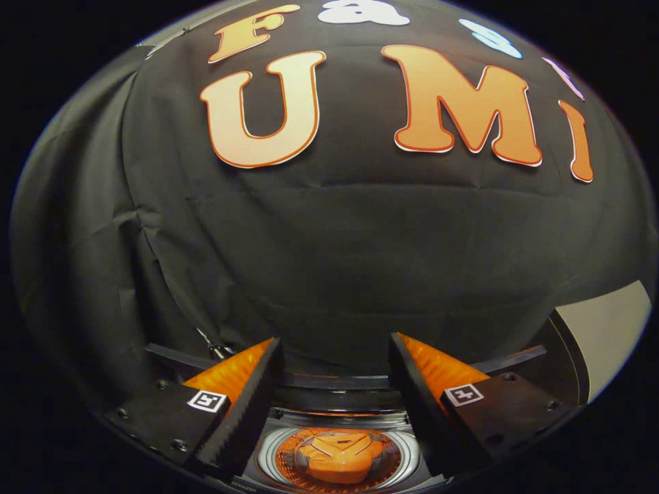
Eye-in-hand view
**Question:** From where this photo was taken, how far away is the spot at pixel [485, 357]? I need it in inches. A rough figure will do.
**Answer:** 21 inches

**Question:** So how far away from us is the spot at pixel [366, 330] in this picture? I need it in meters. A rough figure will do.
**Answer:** 0.55 meters

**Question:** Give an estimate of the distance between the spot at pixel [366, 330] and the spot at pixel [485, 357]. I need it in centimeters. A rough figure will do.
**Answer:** 49 centimeters

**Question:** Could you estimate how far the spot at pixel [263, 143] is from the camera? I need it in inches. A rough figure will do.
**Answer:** 15 inches

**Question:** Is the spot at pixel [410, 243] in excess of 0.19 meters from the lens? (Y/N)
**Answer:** Y

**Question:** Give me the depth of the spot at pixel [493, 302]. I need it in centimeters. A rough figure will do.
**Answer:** 46 centimeters

